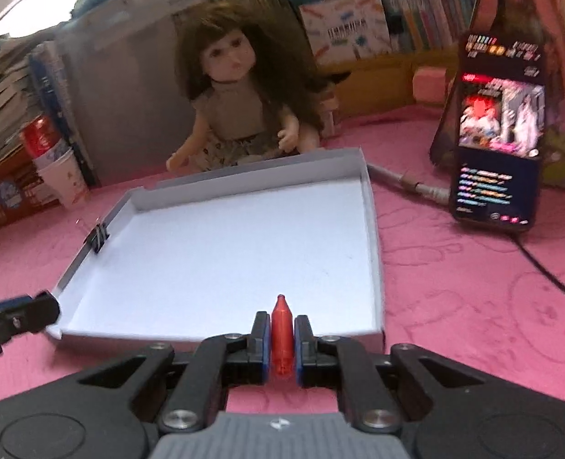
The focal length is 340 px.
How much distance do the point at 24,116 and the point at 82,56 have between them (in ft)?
0.504

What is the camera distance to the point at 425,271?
24.3 cm

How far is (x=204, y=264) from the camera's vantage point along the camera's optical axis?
0.313m

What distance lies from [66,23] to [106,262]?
459mm

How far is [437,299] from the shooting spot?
8.69 inches

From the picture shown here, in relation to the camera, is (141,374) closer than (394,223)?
Yes

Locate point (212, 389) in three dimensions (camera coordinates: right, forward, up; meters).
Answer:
(-0.015, 0.067, -0.034)

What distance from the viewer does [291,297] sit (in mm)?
257

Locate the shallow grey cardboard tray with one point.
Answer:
(370, 241)

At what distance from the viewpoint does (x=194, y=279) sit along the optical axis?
300 mm

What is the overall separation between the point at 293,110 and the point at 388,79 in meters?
0.157

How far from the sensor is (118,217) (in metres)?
0.395

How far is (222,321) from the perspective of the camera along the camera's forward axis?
25.5 cm

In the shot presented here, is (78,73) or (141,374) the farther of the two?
(78,73)

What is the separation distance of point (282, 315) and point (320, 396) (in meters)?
0.101

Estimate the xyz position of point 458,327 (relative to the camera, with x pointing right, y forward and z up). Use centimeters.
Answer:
(11.7, 19.8, -6.4)

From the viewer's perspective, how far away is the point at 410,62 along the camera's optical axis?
0.430 meters

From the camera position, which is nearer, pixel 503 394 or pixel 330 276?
pixel 503 394
